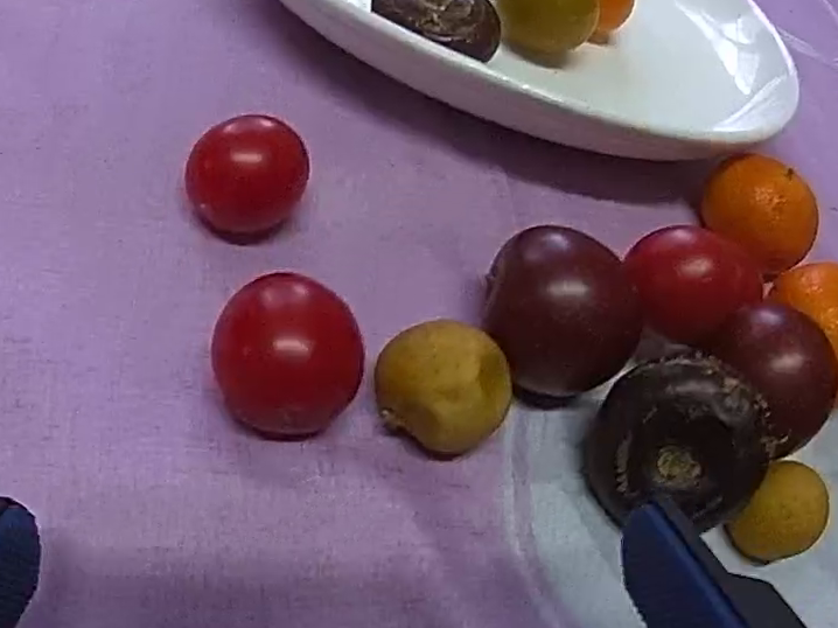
width of the red tomato located at x=284, y=346 (centimeters):
3
d(the red tomato located at x=284, y=346, the white plate located at x=699, y=77) (centimeters):
24
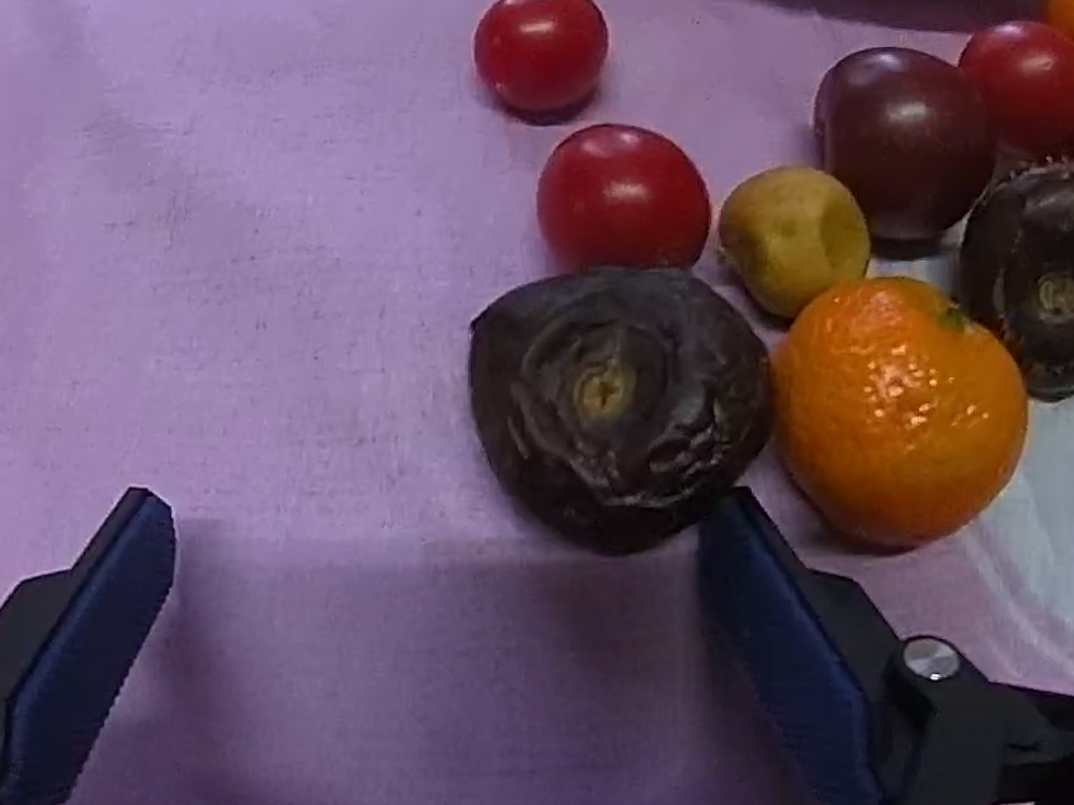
width of the dark brown wrinkled fruit located at x=620, y=391 (centimeters):
4
d(the dark brown wrinkled fruit located at x=620, y=391, the dark brown round fruit located at x=901, y=122) (centimeters):
8
